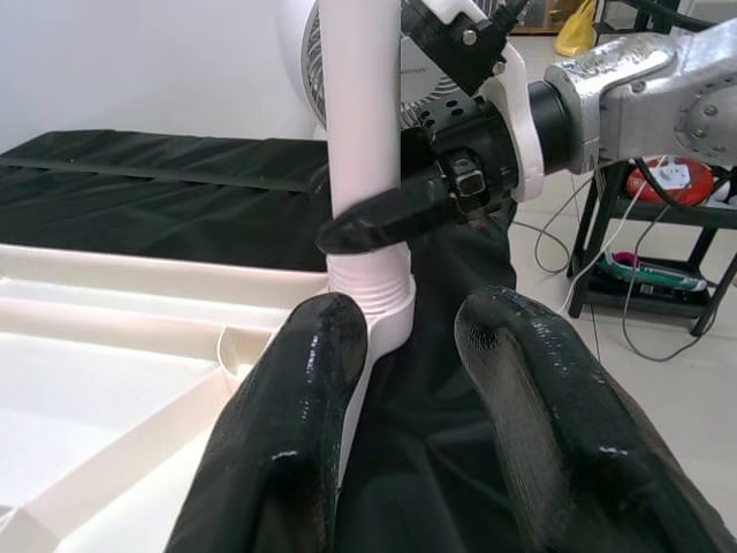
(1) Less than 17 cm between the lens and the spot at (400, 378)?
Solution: No
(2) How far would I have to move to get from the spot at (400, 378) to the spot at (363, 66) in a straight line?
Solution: Close to 14.9 cm.
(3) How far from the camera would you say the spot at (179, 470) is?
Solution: It's roughly 20.7 cm from the lens.
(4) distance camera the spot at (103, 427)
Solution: 23.0 cm, roughly.
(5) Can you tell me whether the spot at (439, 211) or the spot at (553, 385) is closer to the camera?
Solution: Should be the spot at (553, 385).
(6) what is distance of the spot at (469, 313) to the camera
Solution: 9.6 cm, roughly.
